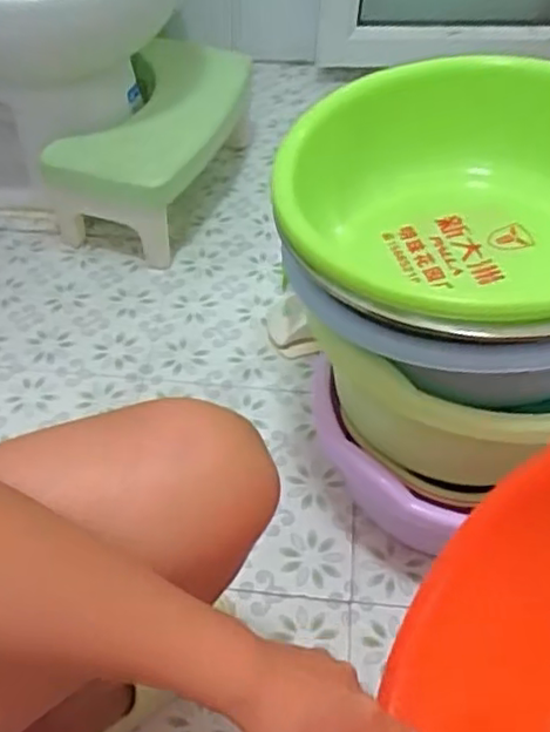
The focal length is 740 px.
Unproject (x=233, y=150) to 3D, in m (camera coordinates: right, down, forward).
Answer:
(-0.077, -0.398, 1.393)

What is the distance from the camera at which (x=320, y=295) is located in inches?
24.15

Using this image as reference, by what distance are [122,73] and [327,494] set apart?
745 mm

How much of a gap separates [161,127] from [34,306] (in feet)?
1.147

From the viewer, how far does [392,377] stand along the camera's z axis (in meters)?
0.641

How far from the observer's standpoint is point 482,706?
0.523 m

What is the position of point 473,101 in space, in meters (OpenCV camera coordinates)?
(0.191, -0.255, 0.743)

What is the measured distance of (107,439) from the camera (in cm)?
43.2

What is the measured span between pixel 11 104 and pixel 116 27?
0.841 feet

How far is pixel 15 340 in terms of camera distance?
1.106 metres

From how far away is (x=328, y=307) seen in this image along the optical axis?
61.6 cm

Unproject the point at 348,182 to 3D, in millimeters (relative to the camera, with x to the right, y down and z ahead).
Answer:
(76, -189, 781)

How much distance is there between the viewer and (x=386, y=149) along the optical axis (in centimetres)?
77.3

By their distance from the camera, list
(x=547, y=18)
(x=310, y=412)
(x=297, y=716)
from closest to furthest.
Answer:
(x=297, y=716), (x=310, y=412), (x=547, y=18)

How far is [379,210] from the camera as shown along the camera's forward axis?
794 mm

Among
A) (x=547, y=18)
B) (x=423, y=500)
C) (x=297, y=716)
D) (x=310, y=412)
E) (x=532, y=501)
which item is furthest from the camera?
(x=547, y=18)

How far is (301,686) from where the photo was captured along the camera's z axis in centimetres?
38.9

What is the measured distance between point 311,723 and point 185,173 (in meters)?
0.892

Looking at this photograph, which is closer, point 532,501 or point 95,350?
point 532,501

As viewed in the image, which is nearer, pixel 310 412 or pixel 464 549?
pixel 464 549

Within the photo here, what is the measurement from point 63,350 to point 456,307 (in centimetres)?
69.9

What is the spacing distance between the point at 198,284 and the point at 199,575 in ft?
2.691
